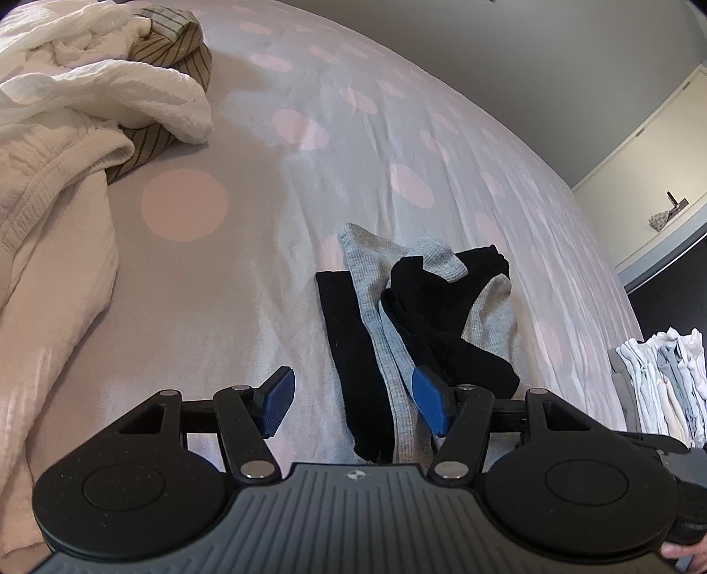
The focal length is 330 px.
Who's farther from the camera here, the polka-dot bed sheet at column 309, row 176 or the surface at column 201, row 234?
The polka-dot bed sheet at column 309, row 176 is further away.
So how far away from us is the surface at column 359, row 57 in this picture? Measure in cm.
I'd estimate 61 cm.
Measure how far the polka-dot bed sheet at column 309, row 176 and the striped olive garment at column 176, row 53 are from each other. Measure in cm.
Best guess: 21 cm.
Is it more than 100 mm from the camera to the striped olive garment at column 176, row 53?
yes
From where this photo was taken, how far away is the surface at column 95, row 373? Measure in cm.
It's roughly 13 cm from the lens.
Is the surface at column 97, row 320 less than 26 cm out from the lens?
yes
